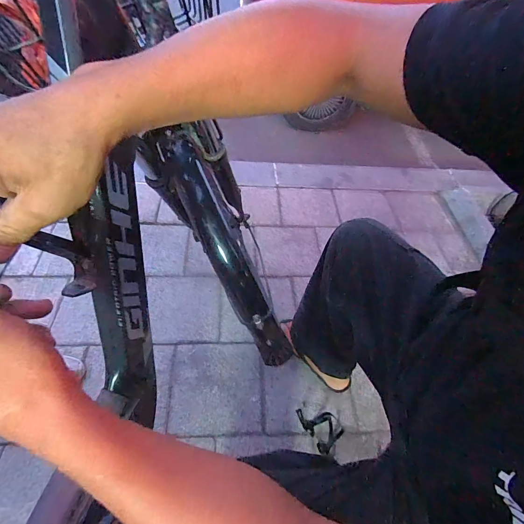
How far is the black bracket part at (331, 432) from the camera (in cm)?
85.0
